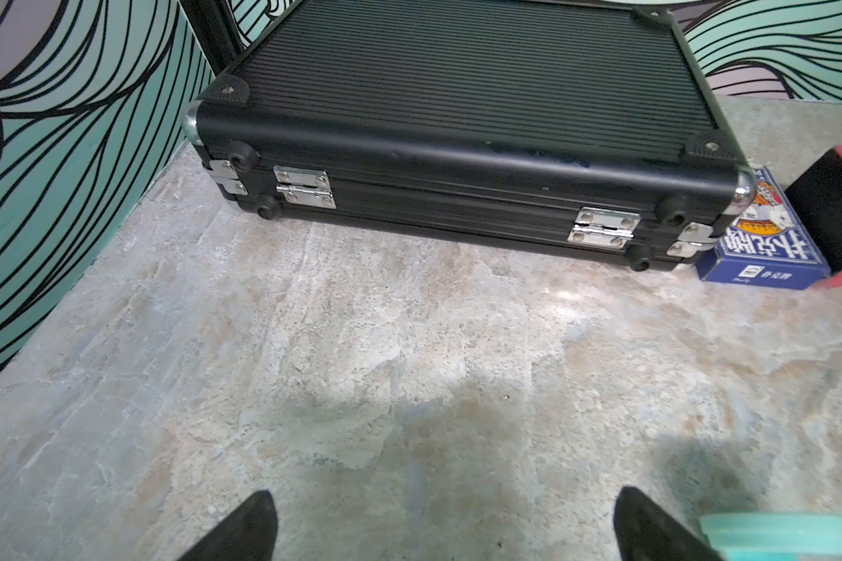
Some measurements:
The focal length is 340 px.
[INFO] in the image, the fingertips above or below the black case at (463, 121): Below.
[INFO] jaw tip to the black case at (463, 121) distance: 16.8 centimeters.
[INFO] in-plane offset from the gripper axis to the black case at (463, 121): 1.1 centimeters right; 9.0 centimeters up.
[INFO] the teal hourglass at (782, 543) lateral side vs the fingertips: Right.
